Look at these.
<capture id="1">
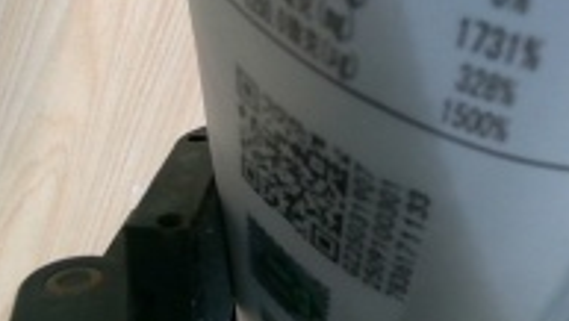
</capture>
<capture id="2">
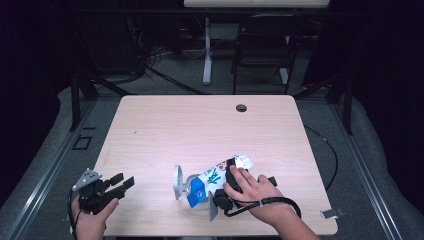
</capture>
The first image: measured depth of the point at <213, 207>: 8.4 cm
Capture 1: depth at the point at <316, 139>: 6.1 cm
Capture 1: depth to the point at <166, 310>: 7.7 cm
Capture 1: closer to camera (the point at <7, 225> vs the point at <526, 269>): The point at <526, 269>
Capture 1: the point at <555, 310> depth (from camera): 6.5 cm
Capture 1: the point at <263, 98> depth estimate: 6.3 cm
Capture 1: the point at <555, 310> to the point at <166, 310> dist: 4.3 cm
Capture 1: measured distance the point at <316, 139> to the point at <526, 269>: 2.4 cm
